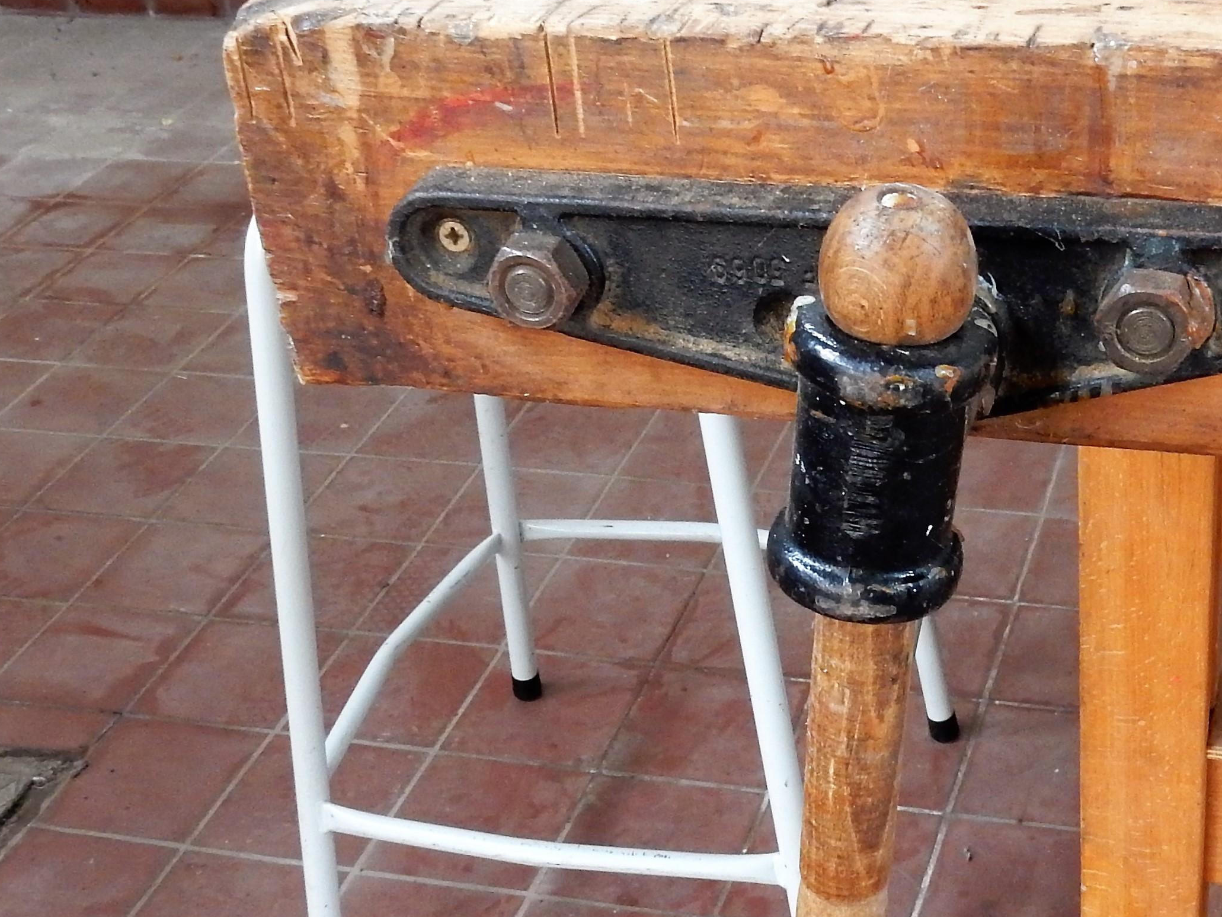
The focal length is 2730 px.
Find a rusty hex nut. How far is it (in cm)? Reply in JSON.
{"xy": [1155, 318], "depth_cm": 68.5}
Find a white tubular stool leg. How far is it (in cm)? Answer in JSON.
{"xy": [294, 626], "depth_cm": 126.8}
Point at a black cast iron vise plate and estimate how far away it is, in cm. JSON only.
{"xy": [775, 229], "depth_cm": 71.1}
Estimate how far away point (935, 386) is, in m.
0.667
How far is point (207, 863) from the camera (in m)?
1.507
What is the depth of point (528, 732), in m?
1.625
